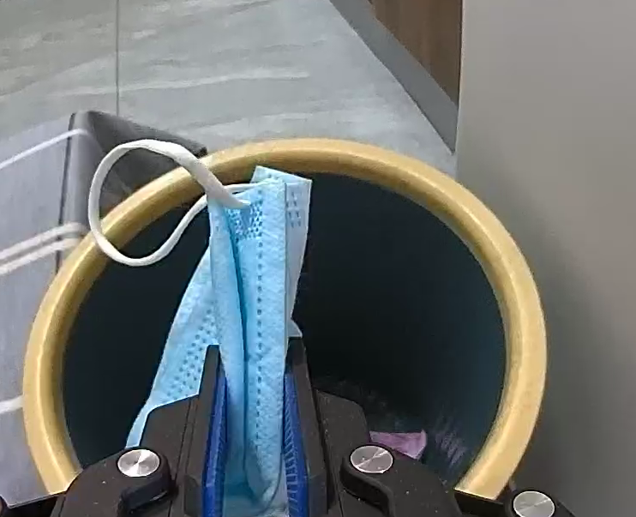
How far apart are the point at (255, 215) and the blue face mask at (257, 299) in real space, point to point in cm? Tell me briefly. Best guess: 2.0cm.
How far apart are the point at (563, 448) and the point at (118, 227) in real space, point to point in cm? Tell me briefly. Best guess: 31.9cm.
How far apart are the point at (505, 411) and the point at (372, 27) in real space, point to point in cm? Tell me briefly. Best guess: 72.5cm.
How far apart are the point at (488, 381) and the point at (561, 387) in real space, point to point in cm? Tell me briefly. Best guess: 7.3cm.
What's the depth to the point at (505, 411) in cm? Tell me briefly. Looks like 20.9cm.
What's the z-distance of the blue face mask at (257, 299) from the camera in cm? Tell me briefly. Depth: 11.2cm.
